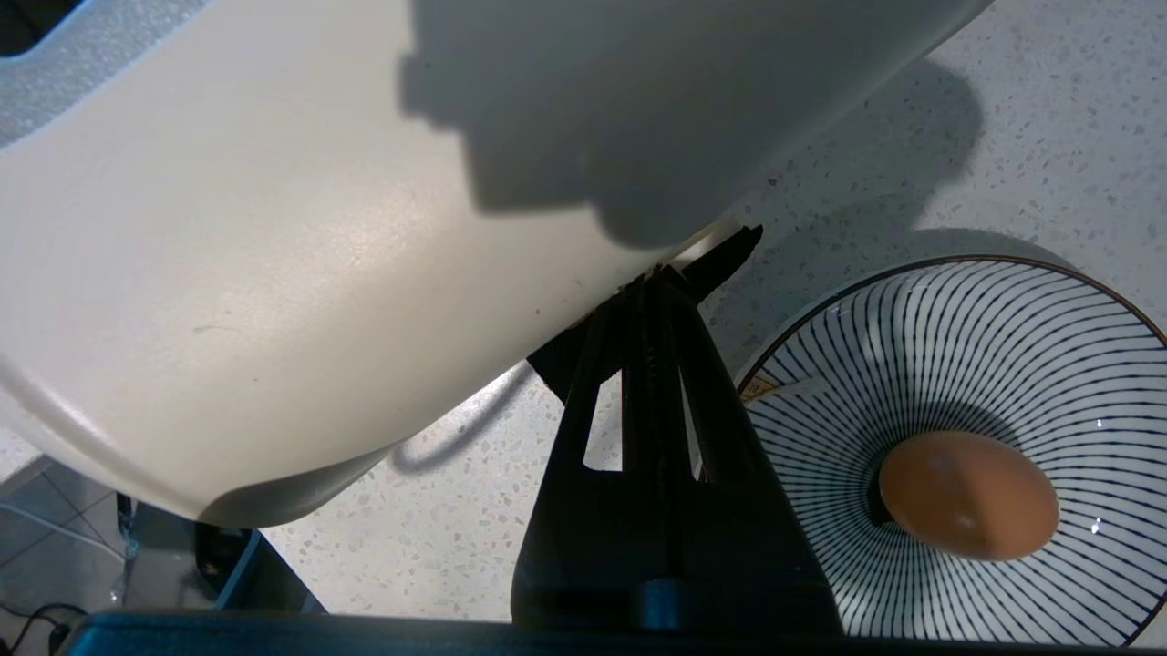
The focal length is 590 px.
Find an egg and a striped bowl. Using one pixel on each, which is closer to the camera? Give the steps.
Egg: pixel (970, 497), depth: about 18.7 cm
Striped bowl: pixel (990, 347), depth: about 21.0 cm
Comparison: 18.7 < 21.0
Answer: egg
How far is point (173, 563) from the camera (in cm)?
85.2
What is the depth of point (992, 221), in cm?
21.8
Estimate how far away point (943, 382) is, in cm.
21.2
